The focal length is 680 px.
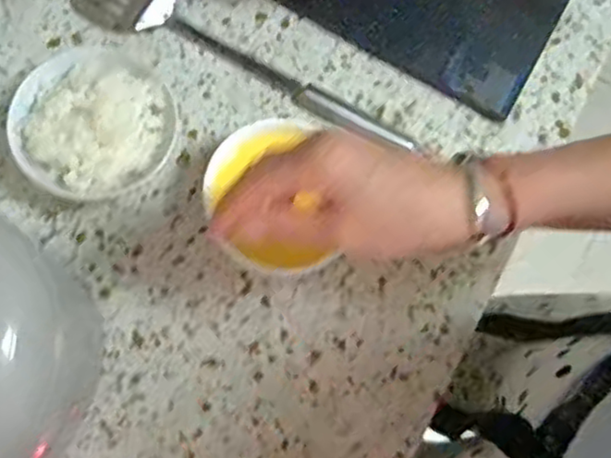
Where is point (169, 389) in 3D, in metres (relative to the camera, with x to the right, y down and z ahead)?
(-0.111, 0.128, 0.555)

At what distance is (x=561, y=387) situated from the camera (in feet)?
1.530

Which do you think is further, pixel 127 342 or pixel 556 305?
pixel 556 305

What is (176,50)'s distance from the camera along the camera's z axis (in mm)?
619

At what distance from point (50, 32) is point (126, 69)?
0.107m

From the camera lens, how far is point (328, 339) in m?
0.578

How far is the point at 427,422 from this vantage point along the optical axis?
57.8 centimetres

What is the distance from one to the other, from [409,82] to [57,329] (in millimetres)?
378

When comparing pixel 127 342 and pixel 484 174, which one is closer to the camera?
pixel 484 174

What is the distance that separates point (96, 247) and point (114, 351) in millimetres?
88

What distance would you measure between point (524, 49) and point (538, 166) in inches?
11.66

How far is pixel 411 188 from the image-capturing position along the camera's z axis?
0.348m

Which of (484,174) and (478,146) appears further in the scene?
(478,146)

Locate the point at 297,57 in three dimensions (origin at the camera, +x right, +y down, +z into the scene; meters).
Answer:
(-0.009, -0.161, 0.628)

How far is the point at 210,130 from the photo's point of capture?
602 millimetres

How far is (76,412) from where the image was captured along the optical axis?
54.0 centimetres

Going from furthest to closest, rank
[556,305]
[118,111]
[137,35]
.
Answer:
[556,305]
[137,35]
[118,111]

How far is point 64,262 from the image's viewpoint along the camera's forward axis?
562mm

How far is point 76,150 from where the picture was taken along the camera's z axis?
1.716ft

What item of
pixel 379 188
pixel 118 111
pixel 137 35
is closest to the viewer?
pixel 379 188

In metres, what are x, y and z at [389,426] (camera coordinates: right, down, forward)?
(0.064, 0.155, 0.573)

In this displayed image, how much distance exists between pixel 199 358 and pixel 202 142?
0.186m

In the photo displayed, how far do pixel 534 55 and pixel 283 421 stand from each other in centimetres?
40.0
